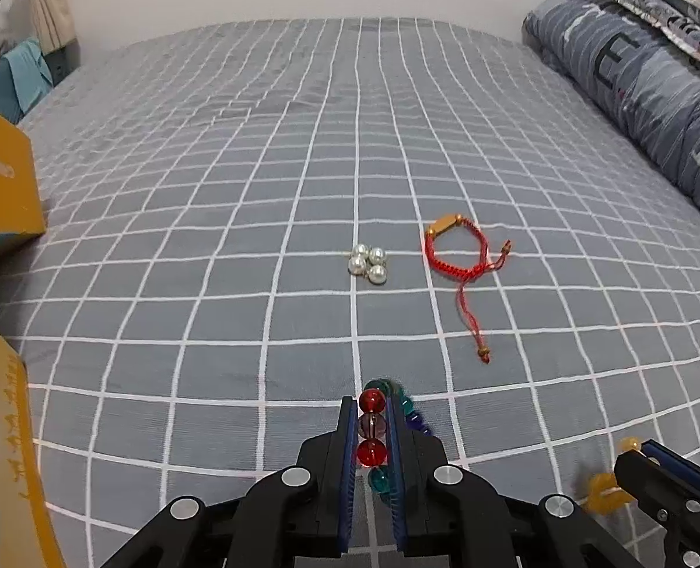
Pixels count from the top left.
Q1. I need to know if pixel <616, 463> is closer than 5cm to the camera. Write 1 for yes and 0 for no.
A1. 0

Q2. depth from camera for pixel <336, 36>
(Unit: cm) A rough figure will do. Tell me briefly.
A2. That's 74cm.

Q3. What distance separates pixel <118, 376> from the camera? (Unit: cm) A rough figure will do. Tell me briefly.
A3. Depth: 17cm.

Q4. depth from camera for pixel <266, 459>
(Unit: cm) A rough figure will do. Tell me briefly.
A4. That's 15cm.

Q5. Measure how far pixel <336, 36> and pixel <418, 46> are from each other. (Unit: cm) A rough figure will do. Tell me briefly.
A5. Around 20cm, point to point.

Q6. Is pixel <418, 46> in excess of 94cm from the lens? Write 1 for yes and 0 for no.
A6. 0

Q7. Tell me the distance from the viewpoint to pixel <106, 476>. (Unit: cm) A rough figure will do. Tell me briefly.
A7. 13cm from the camera.

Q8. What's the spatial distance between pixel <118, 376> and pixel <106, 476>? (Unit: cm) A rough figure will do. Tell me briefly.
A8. Approximately 6cm.

